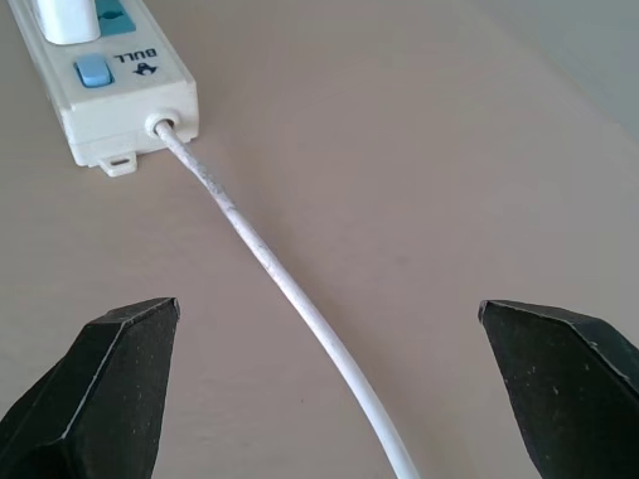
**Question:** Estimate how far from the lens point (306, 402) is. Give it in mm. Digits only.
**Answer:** 190

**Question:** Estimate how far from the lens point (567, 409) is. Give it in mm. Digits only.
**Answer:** 77

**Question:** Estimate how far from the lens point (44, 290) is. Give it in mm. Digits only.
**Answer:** 194

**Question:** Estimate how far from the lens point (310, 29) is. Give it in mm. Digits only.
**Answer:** 354

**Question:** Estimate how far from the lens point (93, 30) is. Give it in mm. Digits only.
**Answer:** 229

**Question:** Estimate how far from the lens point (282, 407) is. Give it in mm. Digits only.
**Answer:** 187

